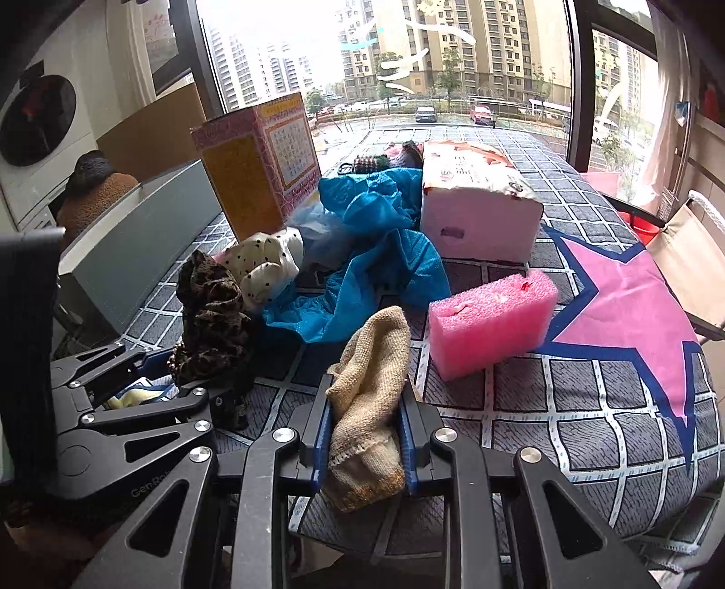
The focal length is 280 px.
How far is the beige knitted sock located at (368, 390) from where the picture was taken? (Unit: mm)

102

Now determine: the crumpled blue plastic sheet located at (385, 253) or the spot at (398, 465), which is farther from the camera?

crumpled blue plastic sheet located at (385, 253)

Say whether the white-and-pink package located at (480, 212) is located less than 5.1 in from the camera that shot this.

No.

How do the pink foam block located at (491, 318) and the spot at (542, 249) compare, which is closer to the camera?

pink foam block located at (491, 318)

